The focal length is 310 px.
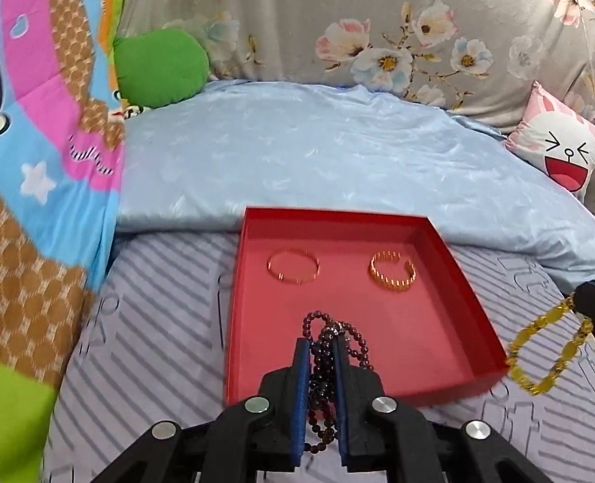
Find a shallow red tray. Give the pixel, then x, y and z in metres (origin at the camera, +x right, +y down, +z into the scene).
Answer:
(459, 292), at (0.177, 0.054, 0.298)

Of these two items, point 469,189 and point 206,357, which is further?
point 469,189

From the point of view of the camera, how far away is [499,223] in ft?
1.432

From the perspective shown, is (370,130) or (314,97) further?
(314,97)

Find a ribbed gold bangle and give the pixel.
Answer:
[393, 271]

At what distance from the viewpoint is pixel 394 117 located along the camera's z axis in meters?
0.863

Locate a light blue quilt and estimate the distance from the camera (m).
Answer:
(345, 153), 0.556 m

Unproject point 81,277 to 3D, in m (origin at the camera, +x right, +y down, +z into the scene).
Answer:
(-0.251, 0.035, 0.286)

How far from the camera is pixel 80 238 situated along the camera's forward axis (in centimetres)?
31.6

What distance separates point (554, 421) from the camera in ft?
0.631

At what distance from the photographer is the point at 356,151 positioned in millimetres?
576

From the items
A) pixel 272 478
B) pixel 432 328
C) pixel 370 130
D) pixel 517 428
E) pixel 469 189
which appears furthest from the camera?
pixel 370 130

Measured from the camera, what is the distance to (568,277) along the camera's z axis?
0.428m

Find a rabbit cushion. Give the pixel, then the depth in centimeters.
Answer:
(563, 148), 72.7 centimeters

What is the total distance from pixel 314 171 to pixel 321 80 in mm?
695

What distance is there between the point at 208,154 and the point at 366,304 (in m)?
0.365

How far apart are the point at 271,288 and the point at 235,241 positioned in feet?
0.305

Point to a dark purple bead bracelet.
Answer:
(327, 371)

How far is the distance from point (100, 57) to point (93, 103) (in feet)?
0.472

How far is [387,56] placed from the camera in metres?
0.902

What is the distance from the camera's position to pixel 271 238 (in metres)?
0.388

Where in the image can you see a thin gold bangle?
(294, 266)

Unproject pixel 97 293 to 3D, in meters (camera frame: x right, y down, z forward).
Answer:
(-0.240, 0.055, 0.304)
